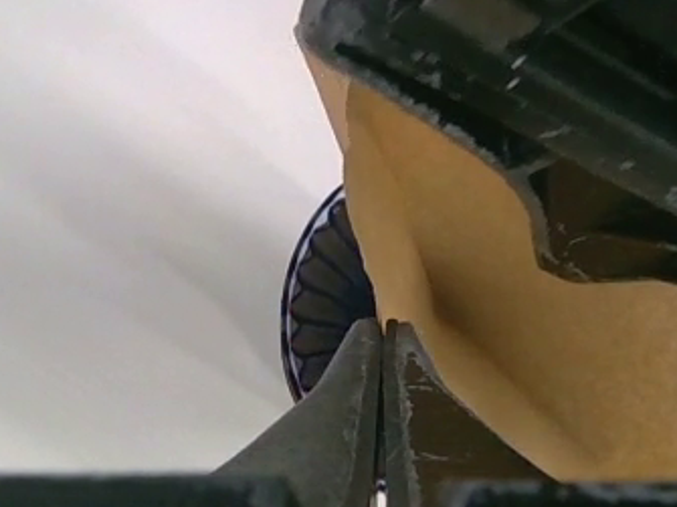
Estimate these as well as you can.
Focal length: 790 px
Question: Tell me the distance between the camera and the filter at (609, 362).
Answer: 18.8 cm

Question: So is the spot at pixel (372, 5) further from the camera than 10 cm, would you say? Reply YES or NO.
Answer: NO

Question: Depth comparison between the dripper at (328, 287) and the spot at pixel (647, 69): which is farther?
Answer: The dripper at (328, 287)

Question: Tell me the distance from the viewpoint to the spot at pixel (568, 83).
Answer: 8.2 cm

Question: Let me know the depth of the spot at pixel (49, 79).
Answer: 40.3 cm

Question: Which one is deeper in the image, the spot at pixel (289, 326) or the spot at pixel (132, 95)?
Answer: The spot at pixel (132, 95)

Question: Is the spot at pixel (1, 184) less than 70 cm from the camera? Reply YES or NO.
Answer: YES

